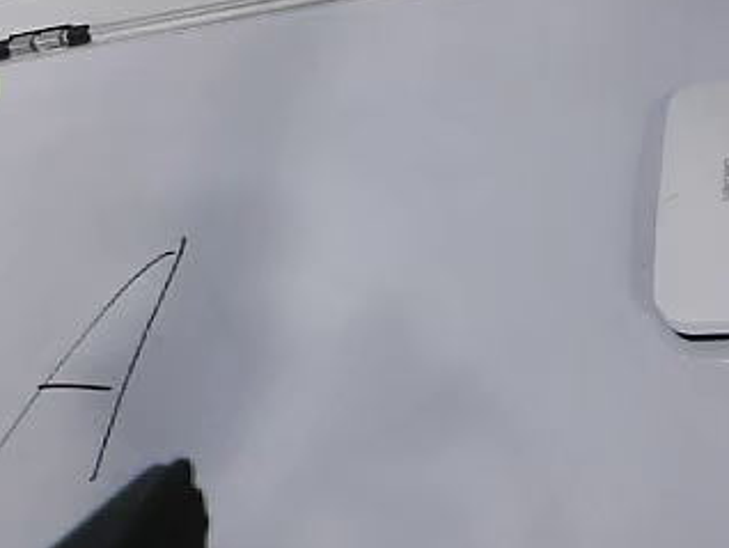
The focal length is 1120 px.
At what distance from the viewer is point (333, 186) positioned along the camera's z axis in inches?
23.61

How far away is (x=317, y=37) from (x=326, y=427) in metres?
0.26

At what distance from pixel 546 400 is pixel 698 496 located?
0.08 meters

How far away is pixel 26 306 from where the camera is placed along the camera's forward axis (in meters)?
0.64

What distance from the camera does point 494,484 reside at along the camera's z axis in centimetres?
46.7

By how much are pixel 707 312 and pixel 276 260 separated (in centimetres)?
22.9

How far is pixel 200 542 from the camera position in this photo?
0.12 m

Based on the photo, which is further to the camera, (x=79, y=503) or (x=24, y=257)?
(x=24, y=257)

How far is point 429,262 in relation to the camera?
54.7 centimetres

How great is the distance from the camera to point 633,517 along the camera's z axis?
0.44m

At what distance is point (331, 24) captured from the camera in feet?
2.21

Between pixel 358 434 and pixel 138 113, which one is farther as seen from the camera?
pixel 138 113

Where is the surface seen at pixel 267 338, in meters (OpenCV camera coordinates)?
(-0.047, 0.031, 0.558)

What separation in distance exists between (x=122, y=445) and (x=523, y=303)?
205 mm

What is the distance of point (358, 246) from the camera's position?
570 millimetres

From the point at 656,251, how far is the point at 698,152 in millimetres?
55

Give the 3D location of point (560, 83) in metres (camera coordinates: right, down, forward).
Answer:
(0.102, -0.099, 0.580)

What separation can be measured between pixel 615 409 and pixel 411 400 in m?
0.09

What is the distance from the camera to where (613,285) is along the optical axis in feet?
1.64

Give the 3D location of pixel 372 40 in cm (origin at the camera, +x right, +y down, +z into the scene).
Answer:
(0.5, -13.4, 65.2)

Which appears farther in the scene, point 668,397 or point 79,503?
point 79,503

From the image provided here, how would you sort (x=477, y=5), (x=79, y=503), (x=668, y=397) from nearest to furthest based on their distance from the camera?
(x=668, y=397) < (x=79, y=503) < (x=477, y=5)

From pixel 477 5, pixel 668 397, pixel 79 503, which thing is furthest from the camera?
pixel 477 5
